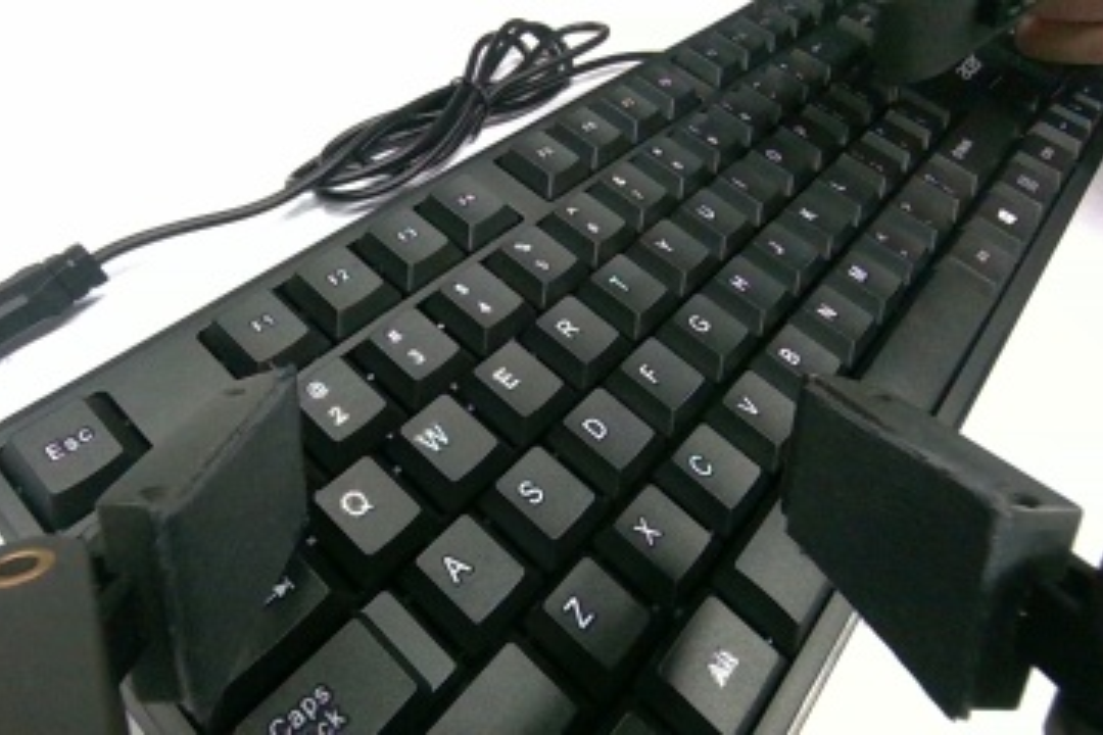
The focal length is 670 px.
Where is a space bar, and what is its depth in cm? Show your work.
Pixel: (917, 362)
Edge pixels: (905, 317), (964, 355)
Size in pixels = sqrt((964 - 905)^2 + (355 - 317)^2) = 70 px
Actual size ≈ 1.6 cm
Depth = focal length * actual size / size in pixels = 670 * 1.6 / 70 = 15.3 cm
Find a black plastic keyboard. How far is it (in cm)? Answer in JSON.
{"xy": [764, 222], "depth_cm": 17.6}
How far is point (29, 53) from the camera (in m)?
0.203
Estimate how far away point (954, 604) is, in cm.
6.4
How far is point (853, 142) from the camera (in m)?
0.206
